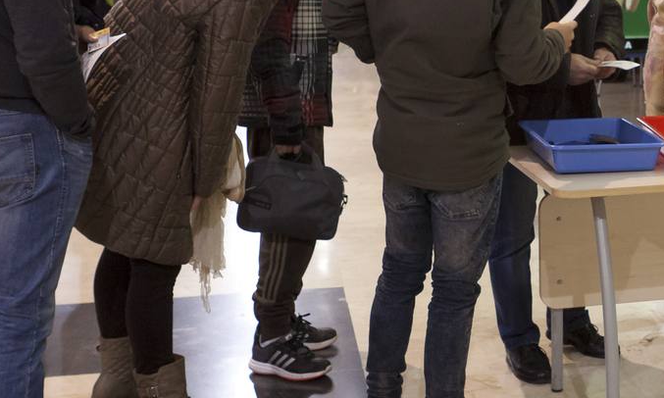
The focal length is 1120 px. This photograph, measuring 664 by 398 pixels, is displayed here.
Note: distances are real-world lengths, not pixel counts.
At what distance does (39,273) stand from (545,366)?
1678mm

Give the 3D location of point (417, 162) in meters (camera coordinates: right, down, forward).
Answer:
(0.21, -0.09, 2.75)

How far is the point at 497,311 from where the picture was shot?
358cm

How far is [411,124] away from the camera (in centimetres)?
274

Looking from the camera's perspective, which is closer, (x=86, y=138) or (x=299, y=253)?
(x=86, y=138)

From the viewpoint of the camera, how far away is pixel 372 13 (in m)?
2.76

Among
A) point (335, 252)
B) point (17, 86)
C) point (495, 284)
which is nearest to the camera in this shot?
point (17, 86)

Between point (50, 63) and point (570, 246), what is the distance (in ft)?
5.12

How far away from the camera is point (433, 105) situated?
2717 millimetres

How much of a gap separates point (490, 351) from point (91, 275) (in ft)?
6.35

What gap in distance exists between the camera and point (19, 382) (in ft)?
8.52

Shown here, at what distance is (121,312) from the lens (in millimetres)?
3271

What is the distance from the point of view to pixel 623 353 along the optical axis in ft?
12.1

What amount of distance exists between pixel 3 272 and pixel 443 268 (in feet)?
3.49

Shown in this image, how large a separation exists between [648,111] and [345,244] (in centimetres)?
178

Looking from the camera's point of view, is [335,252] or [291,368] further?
[335,252]

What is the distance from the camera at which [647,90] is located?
3.71m

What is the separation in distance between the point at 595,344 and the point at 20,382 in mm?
1879

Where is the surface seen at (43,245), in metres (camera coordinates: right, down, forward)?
(-0.63, 0.10, 2.52)

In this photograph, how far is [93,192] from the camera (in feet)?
9.62

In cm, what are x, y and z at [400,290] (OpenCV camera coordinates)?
(18, 24, 297)

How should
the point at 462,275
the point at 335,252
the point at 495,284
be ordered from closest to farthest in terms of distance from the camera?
the point at 462,275
the point at 495,284
the point at 335,252

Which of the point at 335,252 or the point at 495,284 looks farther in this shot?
the point at 335,252
